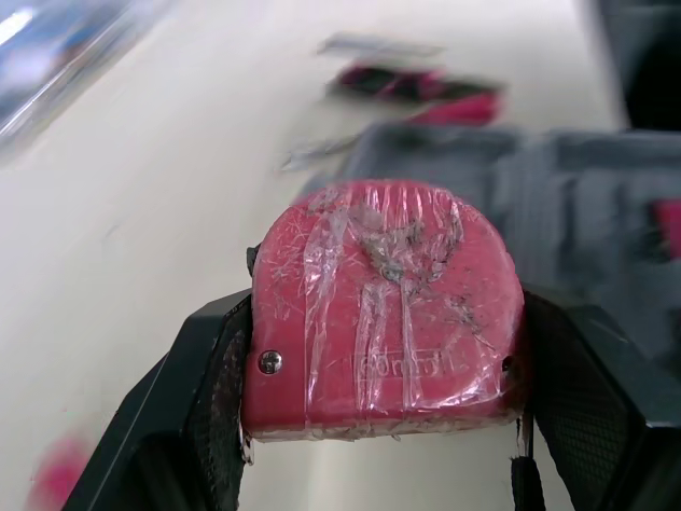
What depth would a depth sensor at the camera report for the red tape measure seen at 380,312? Give it in cm. No need to be exact. Answer in JSON.
Answer: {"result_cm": 8}
Estimate the camera's range to point 334,198. Give it in cm. No need to be exact. Answer in JSON.
Answer: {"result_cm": 10}
Which is more close to camera, point 425,295 or point 624,226? Answer in JSON.
Answer: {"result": "point 425,295"}
I need to know which is nearer the camera, point 502,216 or point 185,331. Answer in JSON.
Answer: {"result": "point 185,331"}
If I'm looking through this camera, how far away is point 551,323? Give it in cm. No need to be exact. Answer in JSON.
Answer: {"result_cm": 8}
Estimate how far from the lens point 586,207 is. Give it in cm. No need to be exact. Answer in JSON.
Answer: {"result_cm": 25}
If you measured straight from the red tape measure seen at 380,312 to point 334,198 with a ruler, what would you get? Give it in cm. No need to be exact. Answer in JSON.
Answer: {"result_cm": 3}
